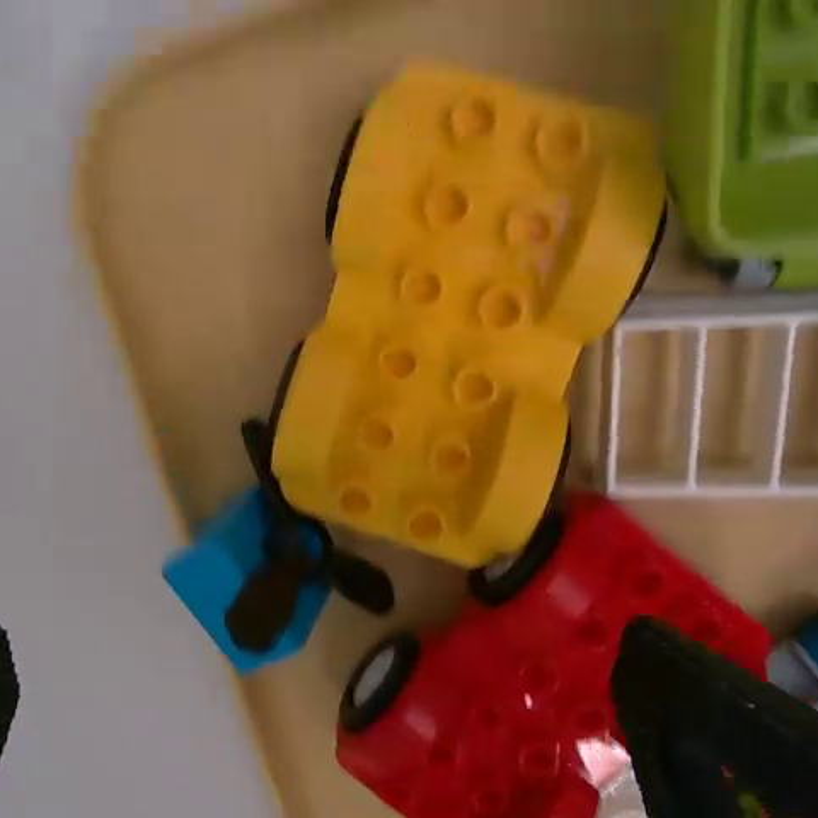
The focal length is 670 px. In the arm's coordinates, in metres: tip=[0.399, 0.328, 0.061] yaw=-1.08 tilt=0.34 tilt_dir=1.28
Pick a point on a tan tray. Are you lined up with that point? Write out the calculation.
Tan tray: at (213, 145)
Going straight down, the gripper lands at: (376, 515)
Gap right in the picture ≈ -0.042 m
Gap up in the picture ≈ 0.083 m
Picture right, in the arm's axes = (cos(yaw), sin(yaw)) = (cos(-1.08), sin(-1.08)) = (0.471, -0.882)
Picture up, in the arm's axes = (-sin(yaw), cos(yaw)) = (0.882, 0.471)
Move = gap right · picture right + gap up · picture up = -0.042 · (0.471, -0.882) + 0.083 · (0.882, 0.471) = (0.053, 0.076) m
Goal = tip + move = (0.399, 0.328) + (0.053, 0.076) = (0.452, 0.404) m
Length of the move = √(0.053² + 0.076²) = 0.093 m
Lined up (within 0.02 m)? 0.093 ≥ 0.02, so no
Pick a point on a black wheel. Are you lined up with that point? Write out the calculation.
Black wheel: at (379, 677)
Going straight down, the gripper lands at: (376, 515)
Gap right in the picture ≈ 0.000 m
Gap up in the picture ≈ -0.045 m
Picture right, in the arm's axes = (cos(yaw), sin(yaw)) = (cos(-1.08), sin(-1.08)) = (0.471, -0.882)
Picture up, in the arm's axes = (-sin(yaw), cos(yaw)) = (0.882, 0.471)
Move = gap right · picture right + gap up · picture up = 0.000 · (0.471, -0.882) + (-0.045) · (0.882, 0.471) = (-0.040, -0.021) m
Goal = tip + move = (0.399, 0.328) + (-0.040, -0.021) = (0.359, 0.307) m
Length of the move = √((-0.040)² + (-0.021)²) = 0.045 m
Lined up (within 0.02 m)? 0.045 ≥ 0.02, so no
